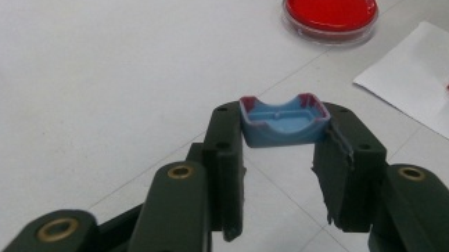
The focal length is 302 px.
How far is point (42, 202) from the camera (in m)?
0.160
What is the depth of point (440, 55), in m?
0.236
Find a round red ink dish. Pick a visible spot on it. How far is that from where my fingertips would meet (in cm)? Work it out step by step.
Where the fingertips would meet: pixel (272, 143), depth ≈ 10.8 cm
Round red ink dish: pixel (330, 11), depth ≈ 24.7 cm
Ahead = object depth − fingertip depth = 24.7 − 10.8 = 13.9 cm
Right of the fingertips ≈ 5.4 cm
Down from the fingertips ≈ -11.5 cm
Straight-line distance = √(ahead² + right² + down²) = √(13.9² + 5.4² + (-11.5)²) = 18.8 cm
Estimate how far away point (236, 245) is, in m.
0.150
